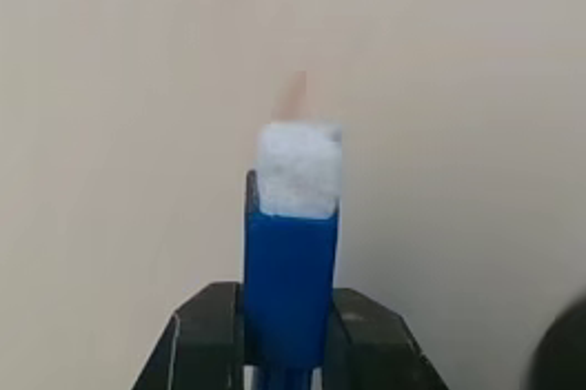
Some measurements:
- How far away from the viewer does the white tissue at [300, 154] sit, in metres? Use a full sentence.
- Along the camera's viewing axis, the white tissue at [300, 154] is 0.114 m out.
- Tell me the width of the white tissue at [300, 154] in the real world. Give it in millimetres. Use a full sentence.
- The white tissue at [300, 154] is approximately 11 mm in width.
